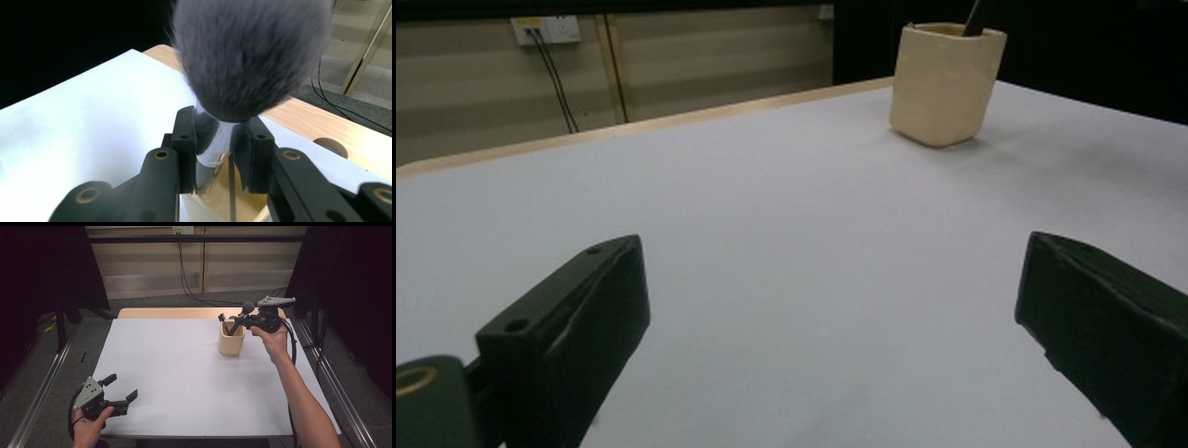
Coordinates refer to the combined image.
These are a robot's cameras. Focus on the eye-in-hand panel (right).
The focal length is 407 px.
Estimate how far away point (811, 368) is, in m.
0.20
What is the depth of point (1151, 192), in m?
0.36
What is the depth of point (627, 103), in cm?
143.1
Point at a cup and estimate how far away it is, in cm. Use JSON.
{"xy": [944, 84], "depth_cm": 38.3}
